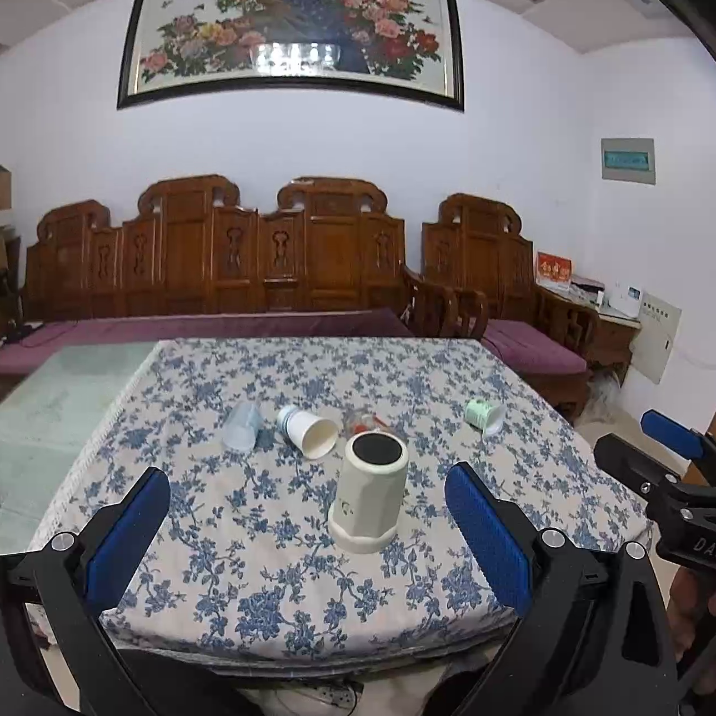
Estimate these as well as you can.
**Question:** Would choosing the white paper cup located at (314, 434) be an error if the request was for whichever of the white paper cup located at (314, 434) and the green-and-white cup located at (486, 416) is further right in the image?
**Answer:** yes

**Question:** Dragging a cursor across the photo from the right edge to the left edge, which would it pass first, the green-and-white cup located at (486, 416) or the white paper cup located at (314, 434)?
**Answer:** the green-and-white cup

